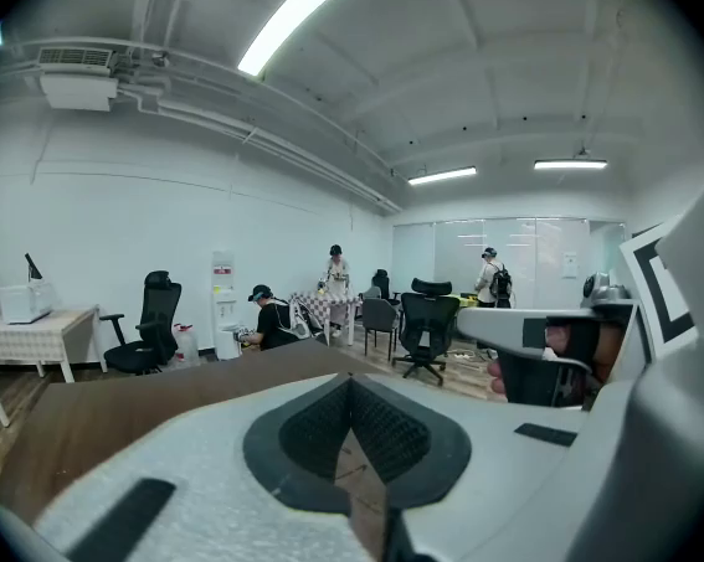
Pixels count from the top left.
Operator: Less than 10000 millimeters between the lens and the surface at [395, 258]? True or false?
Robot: True.
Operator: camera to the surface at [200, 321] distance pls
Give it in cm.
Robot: From where the picture was taken, the surface at [200, 321] is about 183.2 centimeters away.
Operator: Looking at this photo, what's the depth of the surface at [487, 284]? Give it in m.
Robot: The camera sees the surface at [487, 284] at a depth of 2.418 meters.
